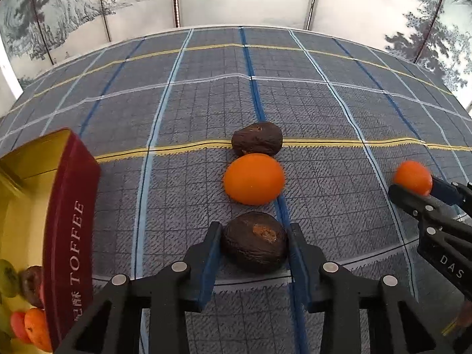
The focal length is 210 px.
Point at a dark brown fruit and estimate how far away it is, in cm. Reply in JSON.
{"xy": [255, 251], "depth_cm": 10.4}
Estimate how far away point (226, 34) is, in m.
0.32
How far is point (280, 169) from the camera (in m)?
0.13
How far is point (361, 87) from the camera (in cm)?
25.2
